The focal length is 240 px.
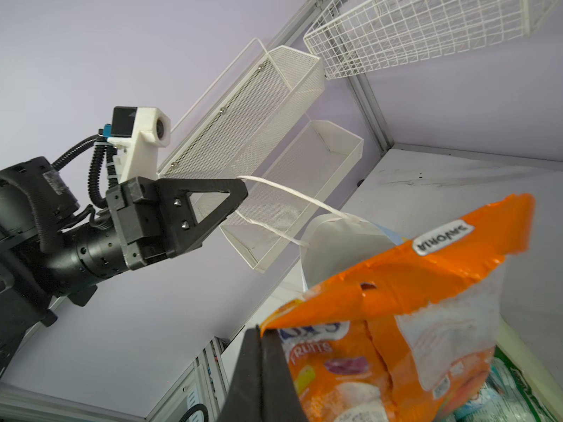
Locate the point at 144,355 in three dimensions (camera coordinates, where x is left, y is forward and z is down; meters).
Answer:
(0.351, 0.581, 0.345)

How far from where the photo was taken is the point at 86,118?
0.382 metres

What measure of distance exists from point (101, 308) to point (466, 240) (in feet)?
2.104

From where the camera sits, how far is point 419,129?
0.619m

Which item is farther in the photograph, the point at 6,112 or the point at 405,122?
the point at 405,122

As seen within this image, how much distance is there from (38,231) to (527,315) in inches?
22.55

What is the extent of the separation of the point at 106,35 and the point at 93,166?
291 millimetres

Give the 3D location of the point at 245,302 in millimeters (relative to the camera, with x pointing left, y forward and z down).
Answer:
(108, 678, 246)

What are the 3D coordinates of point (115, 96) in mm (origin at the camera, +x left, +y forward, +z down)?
(298, 392, -194)

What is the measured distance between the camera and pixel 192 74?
438 mm

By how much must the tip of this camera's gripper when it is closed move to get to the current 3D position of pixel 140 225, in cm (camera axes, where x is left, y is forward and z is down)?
(10.0, 8.0, -3.7)

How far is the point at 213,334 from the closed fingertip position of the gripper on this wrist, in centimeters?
66.1

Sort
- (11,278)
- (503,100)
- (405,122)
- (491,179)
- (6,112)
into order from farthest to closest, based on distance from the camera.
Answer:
(405,122), (491,179), (503,100), (6,112), (11,278)

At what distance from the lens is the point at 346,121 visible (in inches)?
25.82

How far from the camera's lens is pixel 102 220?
198mm

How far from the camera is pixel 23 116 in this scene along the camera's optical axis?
34.2 centimetres

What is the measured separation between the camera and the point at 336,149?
0.588 metres

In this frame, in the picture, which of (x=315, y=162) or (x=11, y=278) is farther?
(x=315, y=162)

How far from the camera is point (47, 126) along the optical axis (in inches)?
14.17

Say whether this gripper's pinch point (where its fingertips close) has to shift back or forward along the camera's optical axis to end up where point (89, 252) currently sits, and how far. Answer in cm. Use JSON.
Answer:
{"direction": "forward", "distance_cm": 9.9}

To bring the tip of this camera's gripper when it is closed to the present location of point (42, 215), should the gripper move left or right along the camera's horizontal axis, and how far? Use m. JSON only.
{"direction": "left", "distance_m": 0.185}

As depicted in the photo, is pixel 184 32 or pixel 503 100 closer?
pixel 184 32

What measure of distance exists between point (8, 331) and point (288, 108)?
404 millimetres

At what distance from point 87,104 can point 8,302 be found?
34.3cm

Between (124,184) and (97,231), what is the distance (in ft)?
0.187

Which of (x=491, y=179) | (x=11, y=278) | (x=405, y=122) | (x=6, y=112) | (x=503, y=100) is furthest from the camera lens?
(x=405, y=122)

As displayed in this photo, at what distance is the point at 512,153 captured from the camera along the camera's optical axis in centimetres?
50.3
